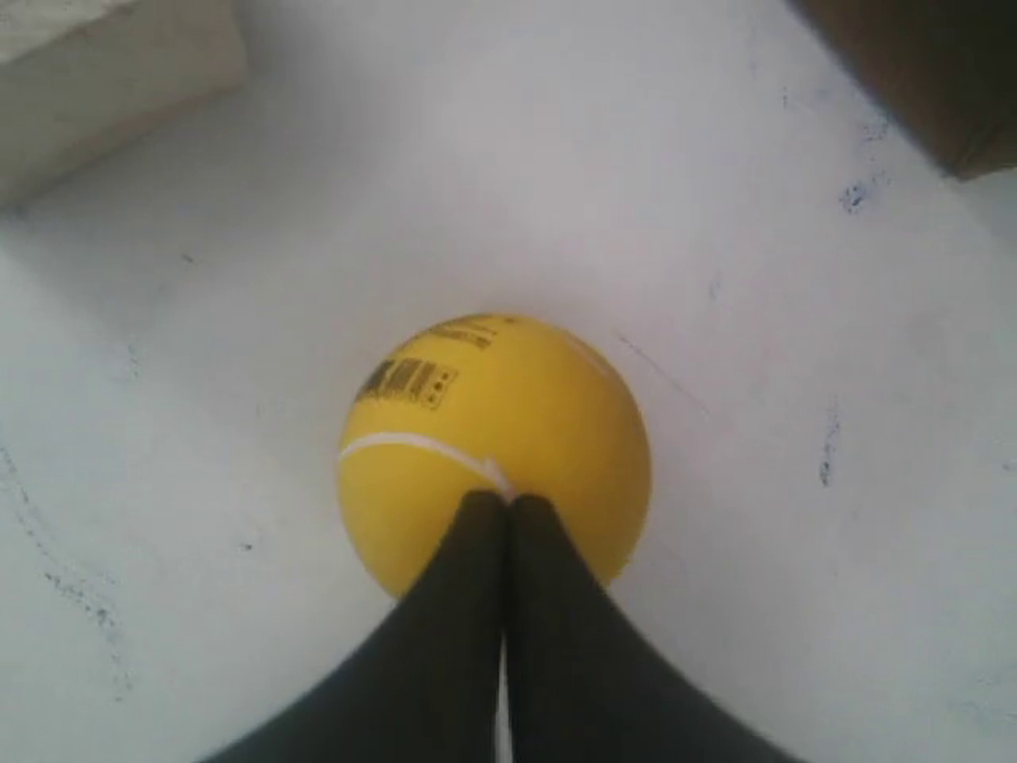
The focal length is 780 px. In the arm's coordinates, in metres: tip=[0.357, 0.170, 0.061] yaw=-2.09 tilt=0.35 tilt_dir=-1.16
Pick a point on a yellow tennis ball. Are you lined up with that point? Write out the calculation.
Yellow tennis ball: at (499, 404)
Where the gripper would land: (446, 470)
Error right in the image ≈ 0.001 m
Error up in the image ≈ 0.022 m
Image right, in the arm's axes = (cos(yaw), sin(yaw)) = (cos(-2.09), sin(-2.09)) = (-0.496, -0.868)
Image up, in the arm's axes = (-sin(yaw), cos(yaw)) = (0.868, -0.496)
Move = error right * image right + error up * image up = 0.001 * (-0.496, -0.868) + 0.022 * (0.868, -0.496) = (0.019, -0.012) m
Goal = tip + move = (0.357, 0.170) + (0.019, -0.012) = (0.376, 0.158) m
Distance to move = sqrt(0.019^2 + (-0.012)^2) = 0.022 m
Lined up (within 0.02 m)? 0.022 >= 0.02, so no
